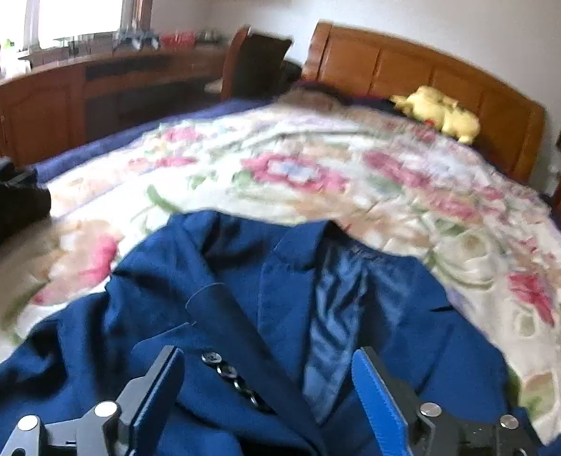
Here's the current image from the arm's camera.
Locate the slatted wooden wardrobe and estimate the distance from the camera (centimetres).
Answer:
can't see any slatted wooden wardrobe
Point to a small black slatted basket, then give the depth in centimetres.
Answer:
not in this picture
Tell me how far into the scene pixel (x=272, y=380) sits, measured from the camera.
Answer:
roughly 15.6 cm
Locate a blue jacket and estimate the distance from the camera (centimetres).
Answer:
(x=222, y=330), 17.8 cm
